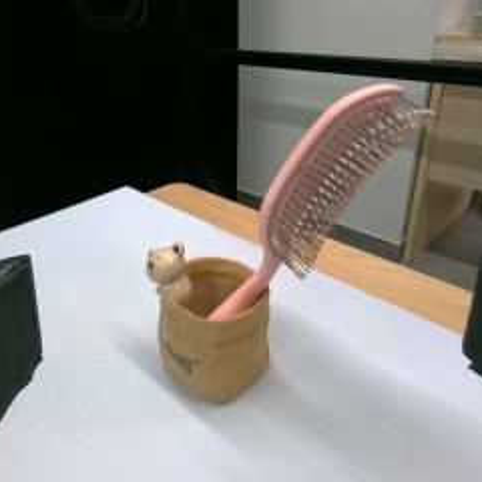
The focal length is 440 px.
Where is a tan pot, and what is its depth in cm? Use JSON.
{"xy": [213, 352], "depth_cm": 28.0}
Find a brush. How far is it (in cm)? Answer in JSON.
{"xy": [368, 123], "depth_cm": 23.2}
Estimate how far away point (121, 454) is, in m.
0.276
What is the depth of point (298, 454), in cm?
27.0
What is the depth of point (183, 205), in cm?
63.9
